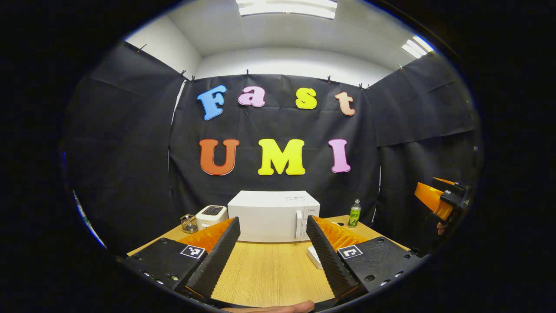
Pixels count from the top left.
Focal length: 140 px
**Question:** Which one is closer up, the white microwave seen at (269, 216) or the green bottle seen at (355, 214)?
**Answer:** The white microwave.

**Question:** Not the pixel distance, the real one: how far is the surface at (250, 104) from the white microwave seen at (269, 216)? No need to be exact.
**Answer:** 35 inches.

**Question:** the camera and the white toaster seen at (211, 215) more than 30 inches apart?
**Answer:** No.

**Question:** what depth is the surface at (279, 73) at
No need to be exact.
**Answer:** 43 inches.

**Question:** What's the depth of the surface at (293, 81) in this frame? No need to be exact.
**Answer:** 40 inches.

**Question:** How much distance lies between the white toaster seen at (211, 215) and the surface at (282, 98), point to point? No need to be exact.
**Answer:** 41 inches.

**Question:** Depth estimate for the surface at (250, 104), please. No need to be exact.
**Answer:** 39 inches.

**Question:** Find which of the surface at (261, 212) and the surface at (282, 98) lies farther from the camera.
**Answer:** The surface at (282, 98).

